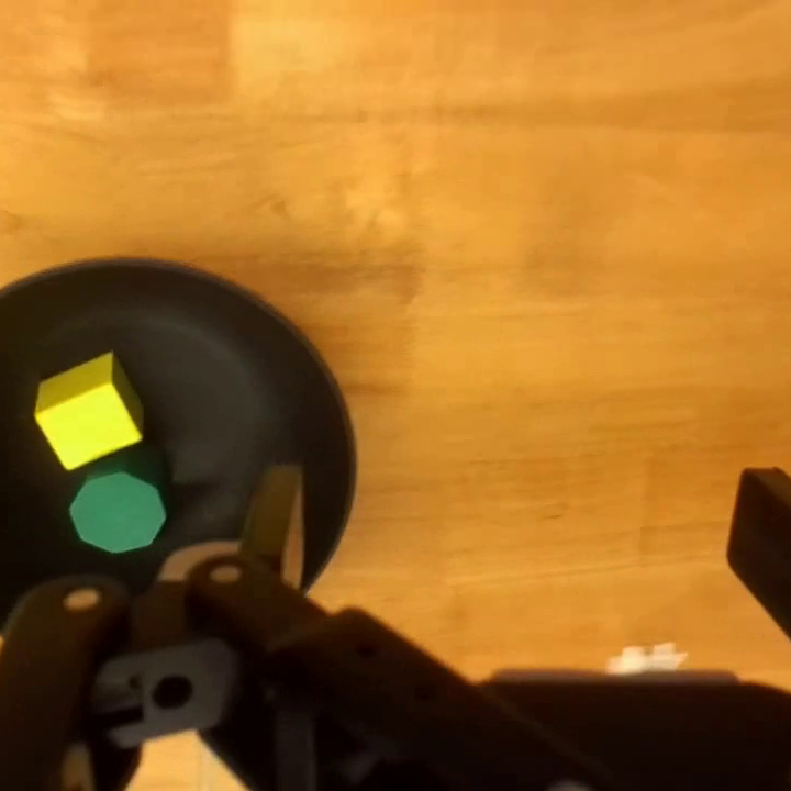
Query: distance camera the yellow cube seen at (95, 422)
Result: The depth of the yellow cube seen at (95, 422) is 12.7 inches.
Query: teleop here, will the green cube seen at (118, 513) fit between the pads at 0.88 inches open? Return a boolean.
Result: false
